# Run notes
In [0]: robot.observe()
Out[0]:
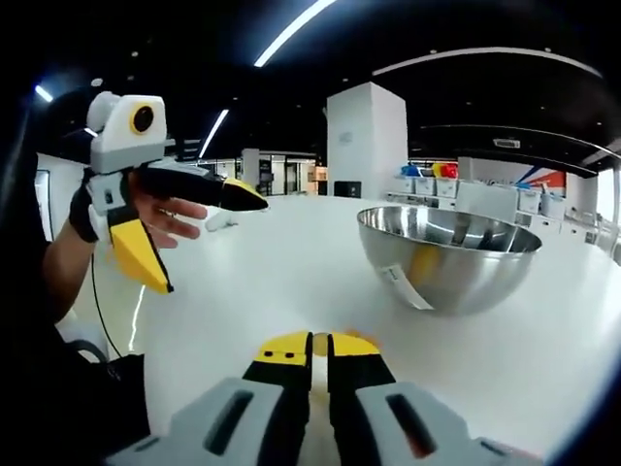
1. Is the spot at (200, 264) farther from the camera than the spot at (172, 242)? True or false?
True.
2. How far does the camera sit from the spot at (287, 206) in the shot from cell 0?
41.2 in.
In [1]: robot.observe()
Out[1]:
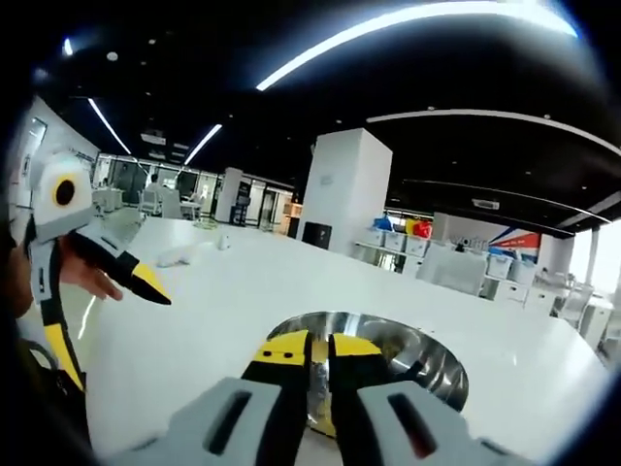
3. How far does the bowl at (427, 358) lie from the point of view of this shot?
6.5 in.
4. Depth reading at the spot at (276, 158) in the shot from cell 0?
235.0 in.
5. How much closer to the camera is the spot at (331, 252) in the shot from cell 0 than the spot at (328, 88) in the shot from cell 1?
77.1 in.
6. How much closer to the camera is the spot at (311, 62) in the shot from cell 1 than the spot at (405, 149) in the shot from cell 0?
51.1 in.
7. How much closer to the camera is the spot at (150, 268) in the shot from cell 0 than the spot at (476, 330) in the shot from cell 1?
12.6 in.
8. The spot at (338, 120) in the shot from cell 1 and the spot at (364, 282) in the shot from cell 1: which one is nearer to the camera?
The spot at (364, 282) in the shot from cell 1.
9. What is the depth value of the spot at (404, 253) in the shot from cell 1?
92.0 in.
